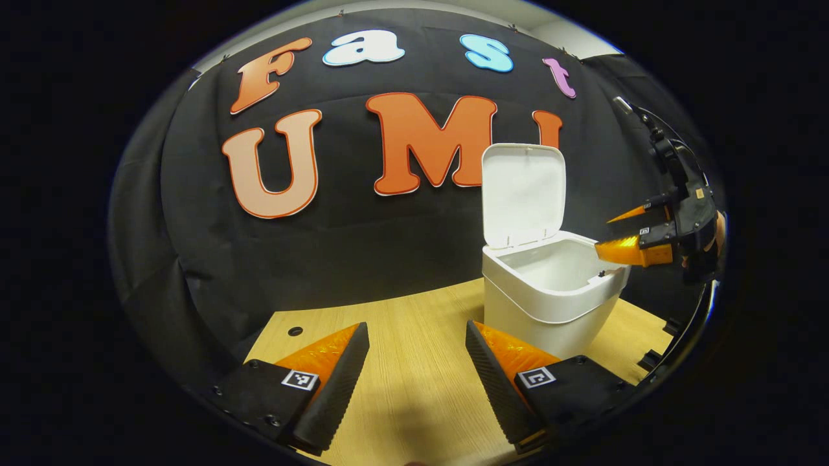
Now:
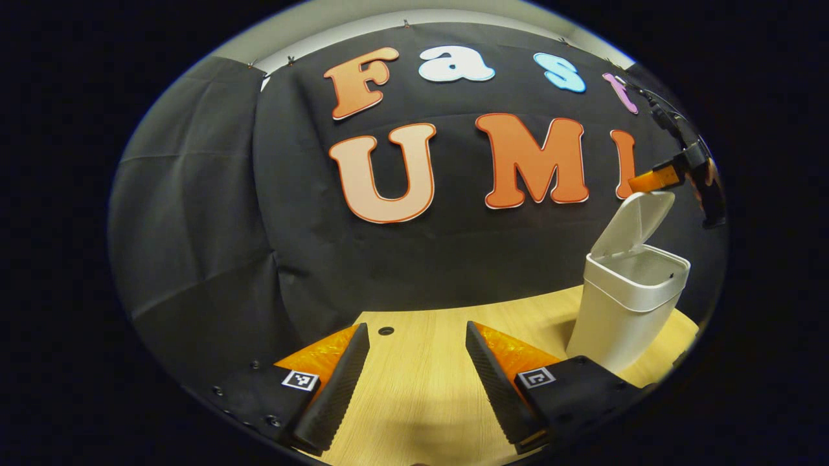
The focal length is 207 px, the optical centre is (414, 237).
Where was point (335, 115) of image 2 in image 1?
[232, 110]
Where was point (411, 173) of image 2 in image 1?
[294, 163]
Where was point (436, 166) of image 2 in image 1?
[321, 154]
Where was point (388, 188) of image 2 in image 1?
[273, 181]
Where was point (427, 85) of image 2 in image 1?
[326, 71]
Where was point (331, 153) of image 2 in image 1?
[224, 148]
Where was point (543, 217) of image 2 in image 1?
[445, 203]
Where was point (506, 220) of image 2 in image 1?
[401, 207]
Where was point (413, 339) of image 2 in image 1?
[320, 339]
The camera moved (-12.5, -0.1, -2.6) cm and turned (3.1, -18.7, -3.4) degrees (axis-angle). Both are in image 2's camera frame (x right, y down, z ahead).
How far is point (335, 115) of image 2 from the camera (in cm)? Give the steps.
Same point in image 1: (232, 110)
Lens distortion: too large to triangulate
Estimated depth ≈ 49.5 cm
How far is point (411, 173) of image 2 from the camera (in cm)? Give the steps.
Same point in image 1: (294, 163)
Lens distortion: too large to triangulate
Estimated depth ≈ 54.6 cm
